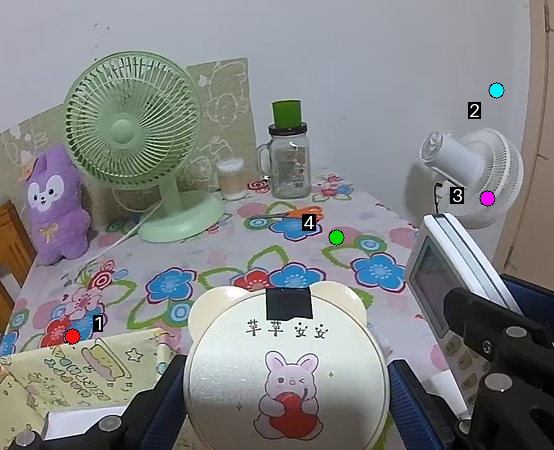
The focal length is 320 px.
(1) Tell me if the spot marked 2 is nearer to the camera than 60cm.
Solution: No
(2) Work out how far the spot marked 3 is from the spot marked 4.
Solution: Approximately 45.8cm
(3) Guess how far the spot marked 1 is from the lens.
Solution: Approximately 34.6cm
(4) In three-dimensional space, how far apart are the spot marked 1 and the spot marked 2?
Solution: Approximately 130.7cm
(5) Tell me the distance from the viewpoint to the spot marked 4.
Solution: Approximately 48.3cm
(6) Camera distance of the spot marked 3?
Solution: Approximately 65.0cm
